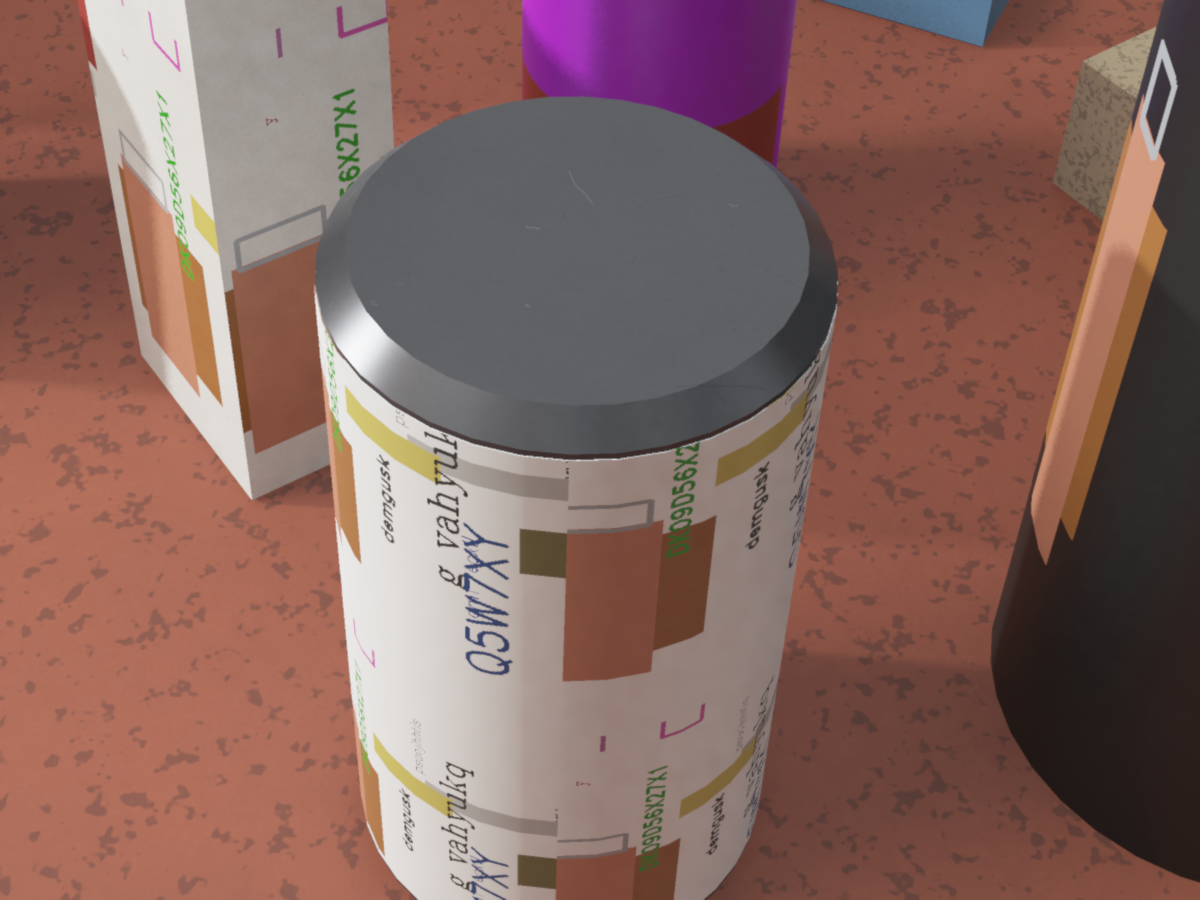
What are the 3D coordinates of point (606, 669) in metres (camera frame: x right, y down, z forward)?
(0.001, 0.029, 0.271)

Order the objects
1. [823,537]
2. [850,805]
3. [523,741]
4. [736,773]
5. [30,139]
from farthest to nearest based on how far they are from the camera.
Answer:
[30,139], [823,537], [850,805], [736,773], [523,741]

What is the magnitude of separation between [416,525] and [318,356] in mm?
122

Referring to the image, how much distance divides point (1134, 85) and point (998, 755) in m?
0.153

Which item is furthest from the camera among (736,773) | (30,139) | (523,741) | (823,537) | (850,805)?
(30,139)

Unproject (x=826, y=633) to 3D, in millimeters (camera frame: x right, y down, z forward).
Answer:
(41, 33, 373)

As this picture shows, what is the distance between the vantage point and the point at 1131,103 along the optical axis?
430mm

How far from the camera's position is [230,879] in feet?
1.100

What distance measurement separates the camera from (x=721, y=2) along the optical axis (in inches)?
14.79

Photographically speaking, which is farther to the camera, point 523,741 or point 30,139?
point 30,139

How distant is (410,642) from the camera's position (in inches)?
10.96

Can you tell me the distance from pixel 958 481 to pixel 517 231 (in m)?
0.164

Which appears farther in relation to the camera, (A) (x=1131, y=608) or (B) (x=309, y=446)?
(B) (x=309, y=446)

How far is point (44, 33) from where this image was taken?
48.8 cm

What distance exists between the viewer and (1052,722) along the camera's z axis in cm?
34.4

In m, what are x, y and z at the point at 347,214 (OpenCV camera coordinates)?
(-0.032, -0.030, 0.262)

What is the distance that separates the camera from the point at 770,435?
25.3 cm

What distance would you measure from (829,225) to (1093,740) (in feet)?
0.499

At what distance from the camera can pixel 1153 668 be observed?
12.38 inches

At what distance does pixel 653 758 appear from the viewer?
0.289m

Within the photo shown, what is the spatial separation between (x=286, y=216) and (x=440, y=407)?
4.57 inches

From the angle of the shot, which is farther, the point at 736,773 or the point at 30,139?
the point at 30,139

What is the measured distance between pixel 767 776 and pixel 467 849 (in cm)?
6.6
